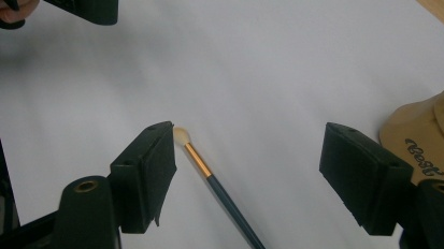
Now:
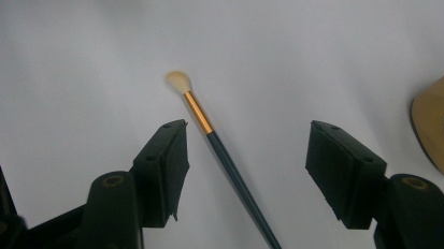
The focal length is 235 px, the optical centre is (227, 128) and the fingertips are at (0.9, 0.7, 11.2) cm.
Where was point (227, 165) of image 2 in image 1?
[227, 204]
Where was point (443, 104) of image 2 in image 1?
[401, 130]
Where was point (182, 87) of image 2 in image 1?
[182, 139]
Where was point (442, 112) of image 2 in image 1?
[401, 136]
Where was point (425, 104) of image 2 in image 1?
[388, 132]
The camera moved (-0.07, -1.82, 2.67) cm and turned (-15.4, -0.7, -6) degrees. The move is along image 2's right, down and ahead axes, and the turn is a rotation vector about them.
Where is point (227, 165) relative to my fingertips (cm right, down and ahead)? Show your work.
Same point in image 1: (227, 204)
Lens distortion: small
Corrected for the turn = (227, 204) rotated by (15.4, 0.7, 6) degrees = (225, 138)
Disparity in y = 138 - 165 = -27 px
Pixels from centre = 138 - 128 = 10 px
Depth = (focal length * move down - pixels from centre * move ahead) / disparity = (235 * (-1.82) - 10 * 2.67) / (-27) = (-427.7 - 26.7) / (-27) = -454.4 / (-27) = 16.8 cm
Right of the camera = (x - centre x) * depth / focal length = (227 - 227) * 16.8 / 235 = 0.0 cm
Down from the camera = (y - centre y) * depth / focal length = (165 - 128) * 16.8 / 235 = 2.6 cm
Offset = (right, down, depth) - fingertips = (0.0, 2.6, 16.8) - (0.9, 0.7, 11.2) = (-0.9, 1.9, 5.6) cm
Would the fingertips close on that exact spot? no
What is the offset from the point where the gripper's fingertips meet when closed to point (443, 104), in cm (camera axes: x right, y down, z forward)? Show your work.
Same point in image 1: (401, 130)
Lens distortion: small
Corrected for the turn = (401, 130) rotated by (15.4, 0.7, 6) degrees = (412, 85)
Disparity in x = 412 - 443 = -31 px
Pixels from centre = 412 - 227 = 185 px
Depth = (focal length * move right - pixels from centre * move ahead) / disparity = (235 * (-0.07) - 185 * 2.67) / (-31) = (-16.45 - 493.95) / (-31) = -510.4 / (-31) = 16.5 cm
Right of the camera = (x - centre x) * depth / focal length = (443 - 227) * 16.5 / 235 = 15.2 cm
Down from the camera = (y - centre y) * depth / focal length = (104 - 128) * 16.5 / 235 = -1.7 cm
Offset = (right, down, depth) - fingertips = (15.2, -1.7, 16.5) - (0.9, 0.7, 11.2) = (14.3, -2.4, 5.3) cm
Would the fingertips close on that exact spot? no
